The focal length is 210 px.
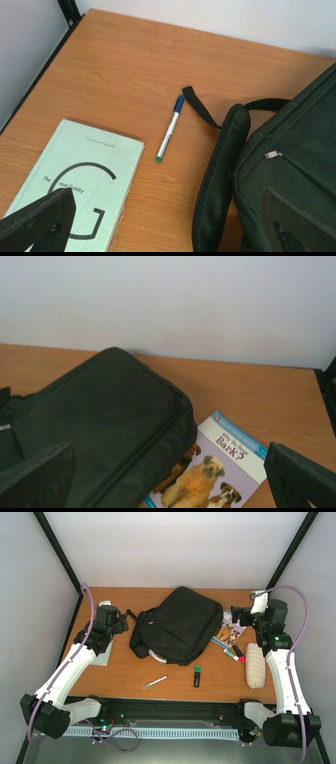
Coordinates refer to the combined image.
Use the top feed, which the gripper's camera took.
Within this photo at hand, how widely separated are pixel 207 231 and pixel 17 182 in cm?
29.6

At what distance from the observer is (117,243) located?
288mm

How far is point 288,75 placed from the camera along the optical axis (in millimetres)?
445

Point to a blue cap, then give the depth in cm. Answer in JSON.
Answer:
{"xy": [179, 103], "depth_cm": 38.9}

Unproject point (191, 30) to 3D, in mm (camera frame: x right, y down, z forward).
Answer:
(60, -236, 498)

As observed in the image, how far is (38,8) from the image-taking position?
0.439 m

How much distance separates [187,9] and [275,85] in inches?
10.15

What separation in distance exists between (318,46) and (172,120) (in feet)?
1.267

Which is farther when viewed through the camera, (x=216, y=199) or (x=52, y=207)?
(x=216, y=199)

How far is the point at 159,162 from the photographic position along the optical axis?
34.5cm

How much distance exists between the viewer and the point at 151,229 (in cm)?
29.8

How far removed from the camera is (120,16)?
50.9cm

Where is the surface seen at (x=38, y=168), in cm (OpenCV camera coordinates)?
(-19.8, 6.4, 31.4)

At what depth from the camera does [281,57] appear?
0.470 metres

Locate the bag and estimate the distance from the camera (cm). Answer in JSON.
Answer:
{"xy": [294, 173], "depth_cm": 29.1}

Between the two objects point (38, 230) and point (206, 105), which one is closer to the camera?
point (38, 230)

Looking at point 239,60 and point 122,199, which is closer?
point 122,199

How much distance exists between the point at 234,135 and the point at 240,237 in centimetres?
15.4

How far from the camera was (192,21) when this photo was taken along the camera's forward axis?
488 millimetres
